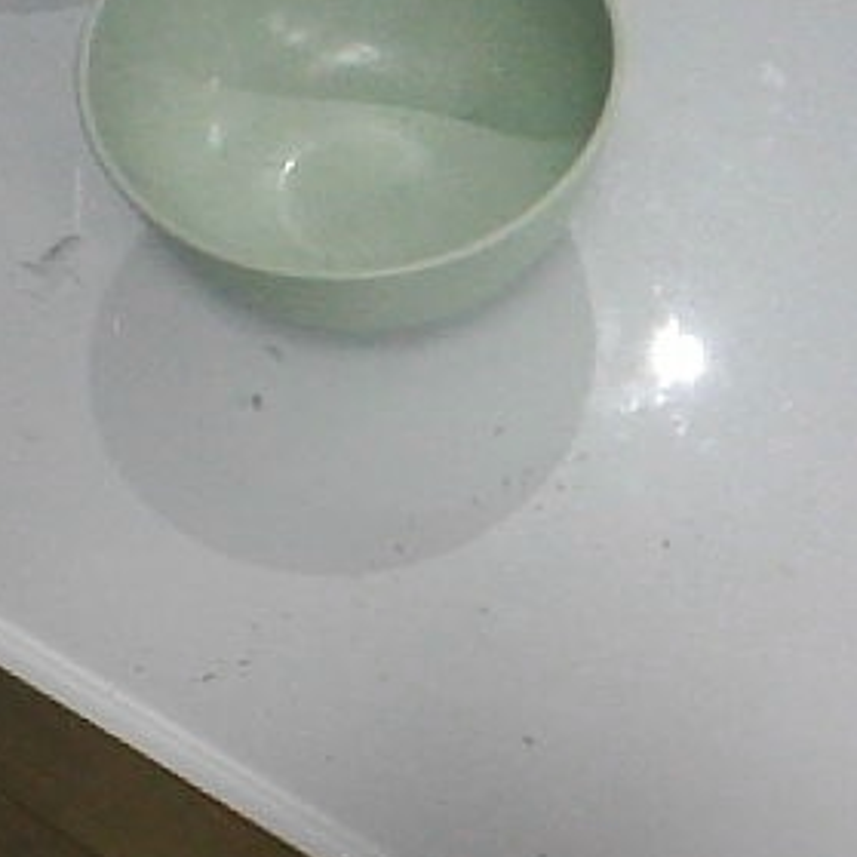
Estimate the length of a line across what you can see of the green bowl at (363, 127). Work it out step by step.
True span: about 12.6 cm
Opposite edges: (90, 138), (597, 138)
Apparent span = 597 - 90 = 507 px
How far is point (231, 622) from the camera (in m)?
0.380
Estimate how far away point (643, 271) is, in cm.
42.3
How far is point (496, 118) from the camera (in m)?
0.435
